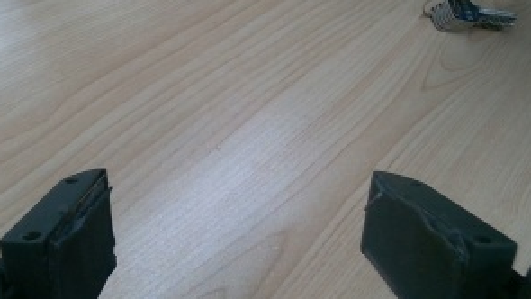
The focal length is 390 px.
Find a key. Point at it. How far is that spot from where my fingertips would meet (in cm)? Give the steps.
Where the fingertips would meet: pixel (231, 185), depth ≈ 10.8 cm
Key: pixel (467, 13), depth ≈ 26.7 cm
Forward = object depth − fingertip depth = 26.7 − 10.8 = 15.9 cm
Right of the fingertips ≈ 17.0 cm
Down from the fingertips ≈ -12.5 cm
Distance = √(forward² + right² + down²) = √(15.9² + 17.0² + (-12.5)²) = 26.4 cm
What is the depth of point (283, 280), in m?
0.17
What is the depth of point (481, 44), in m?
0.27
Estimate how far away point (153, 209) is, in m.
0.18
